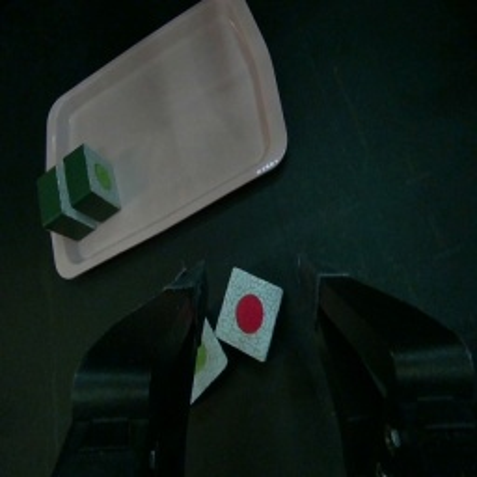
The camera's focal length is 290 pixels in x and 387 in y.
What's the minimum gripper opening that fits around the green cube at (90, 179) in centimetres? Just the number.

3.6

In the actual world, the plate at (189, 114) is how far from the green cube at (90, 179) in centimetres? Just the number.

9.2

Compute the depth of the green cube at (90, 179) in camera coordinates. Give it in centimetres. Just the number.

23.3

